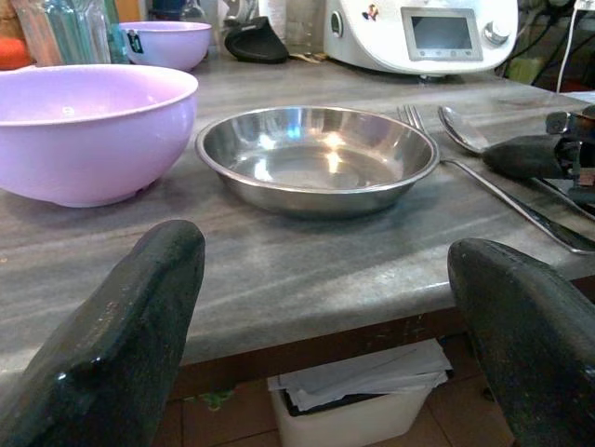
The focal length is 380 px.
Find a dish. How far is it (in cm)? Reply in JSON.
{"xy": [316, 158], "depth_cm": 28.5}
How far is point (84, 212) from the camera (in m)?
0.222
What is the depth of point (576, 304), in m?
0.065
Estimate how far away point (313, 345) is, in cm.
17.1
